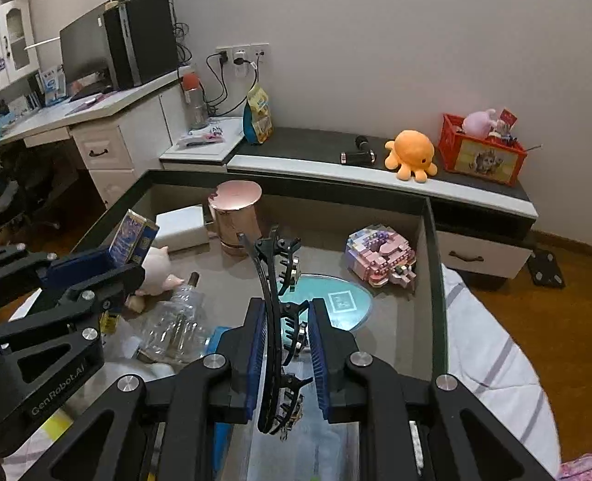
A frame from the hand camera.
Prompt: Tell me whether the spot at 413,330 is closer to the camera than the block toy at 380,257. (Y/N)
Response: Y

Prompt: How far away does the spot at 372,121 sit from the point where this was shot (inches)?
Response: Maybe 42.6 in.

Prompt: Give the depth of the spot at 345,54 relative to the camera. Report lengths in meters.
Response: Looks like 0.913 m.

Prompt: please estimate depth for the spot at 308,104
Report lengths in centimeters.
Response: The spot at 308,104 sits about 110.3 cm away.

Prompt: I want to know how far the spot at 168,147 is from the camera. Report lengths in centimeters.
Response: Close to 104.8 cm.

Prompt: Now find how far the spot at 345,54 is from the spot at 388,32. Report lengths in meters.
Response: About 0.196 m apart.

